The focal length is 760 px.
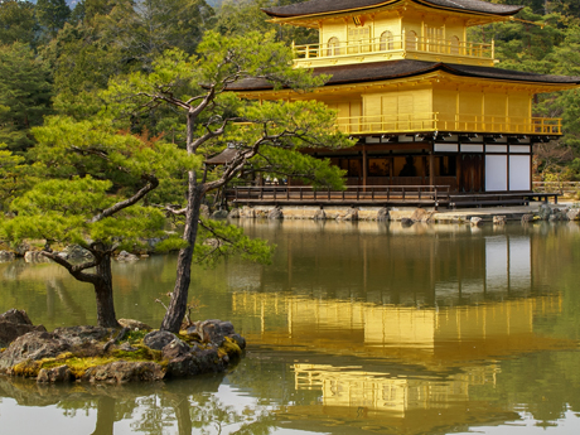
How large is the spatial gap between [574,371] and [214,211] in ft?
83.5

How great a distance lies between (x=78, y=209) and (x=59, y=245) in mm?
1029

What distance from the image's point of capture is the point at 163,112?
39773 millimetres

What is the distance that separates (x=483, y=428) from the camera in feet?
21.5

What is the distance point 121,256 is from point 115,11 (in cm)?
3526

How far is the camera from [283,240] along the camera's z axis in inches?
856

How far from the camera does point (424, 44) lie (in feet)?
106

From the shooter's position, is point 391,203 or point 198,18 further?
point 198,18

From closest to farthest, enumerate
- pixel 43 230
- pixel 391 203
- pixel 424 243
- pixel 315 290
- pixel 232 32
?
pixel 43 230 < pixel 315 290 < pixel 424 243 < pixel 391 203 < pixel 232 32

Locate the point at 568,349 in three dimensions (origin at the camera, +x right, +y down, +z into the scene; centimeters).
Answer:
(331, 158, 896)

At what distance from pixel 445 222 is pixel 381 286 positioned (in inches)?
518

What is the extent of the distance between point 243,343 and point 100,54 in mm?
33023

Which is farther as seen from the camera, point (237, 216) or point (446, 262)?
point (237, 216)

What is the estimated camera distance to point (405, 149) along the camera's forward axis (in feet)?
102

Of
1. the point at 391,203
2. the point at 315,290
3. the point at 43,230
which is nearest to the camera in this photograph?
the point at 43,230

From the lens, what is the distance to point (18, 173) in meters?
21.0

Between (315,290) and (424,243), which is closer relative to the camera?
(315,290)

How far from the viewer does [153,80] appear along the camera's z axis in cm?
912

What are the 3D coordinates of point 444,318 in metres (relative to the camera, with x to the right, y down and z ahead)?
(2.21, 1.44, 10.85)

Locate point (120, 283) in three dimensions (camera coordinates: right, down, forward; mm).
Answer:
(-3274, 1266, 14931)

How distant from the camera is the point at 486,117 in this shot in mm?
30863

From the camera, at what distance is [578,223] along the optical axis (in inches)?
1030

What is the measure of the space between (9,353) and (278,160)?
152 inches
